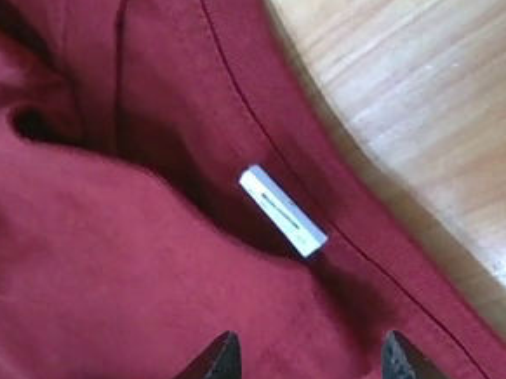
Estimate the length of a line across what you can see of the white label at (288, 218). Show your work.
Actual size ≈ 2.7 cm
Edges: (245, 169), (317, 251)
Apparent size = √((317 − 245)² + (251 − 169)²) = 109 px
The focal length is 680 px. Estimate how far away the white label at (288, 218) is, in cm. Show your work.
Distance from the camera = focal length × actual size / apparent size = 680 × 2.7 / 109 = 16.8 cm
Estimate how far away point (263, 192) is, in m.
0.165
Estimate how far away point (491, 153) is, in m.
0.152
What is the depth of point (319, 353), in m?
0.188
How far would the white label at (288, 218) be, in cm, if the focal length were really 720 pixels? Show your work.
Distance from the camera = focal length × actual size / apparent size = 720 × 2.7 / 109 = 17.8 cm
